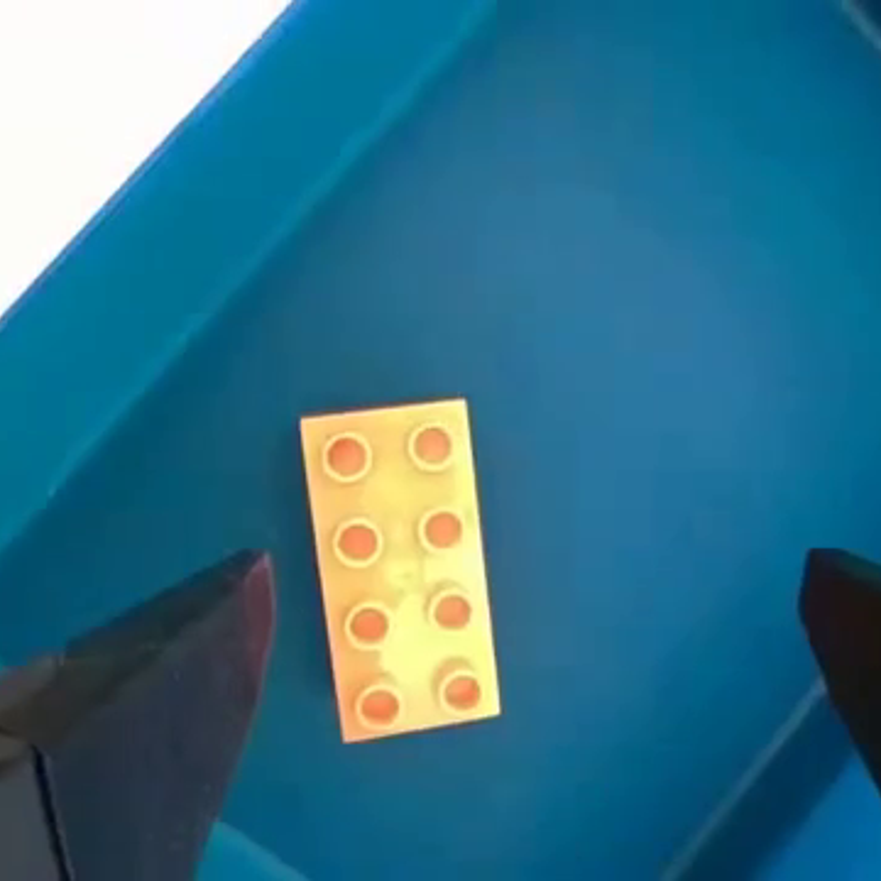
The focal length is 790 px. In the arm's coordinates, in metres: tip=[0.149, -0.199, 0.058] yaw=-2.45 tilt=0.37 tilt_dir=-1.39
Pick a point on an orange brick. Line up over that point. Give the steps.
Orange brick: at (402, 568)
Where the gripper would land: (476, 532)
Error right in the image ≈ -0.014 m
Error up in the image ≈ -0.006 m
Image right, in the arm's axes = (cos(yaw), sin(yaw)) = (cos(-2.45), sin(-2.45)) = (-0.770, -0.638)
Image up, in the arm's axes = (-sin(yaw), cos(yaw)) = (0.638, -0.770)
Move = error right × image right + error up × image up = -0.014 × (-0.770, -0.638) + (-0.006) × (0.638, -0.770) = (0.007, 0.014) m
Goal = tip + move = (0.149, -0.199) + (0.007, 0.014) = (0.156, -0.185) m
Distance to move = √(0.007² + 0.014²) = 0.016 m
Lined up already (within 0.02 m)? 0.016 < 0.02, so yes
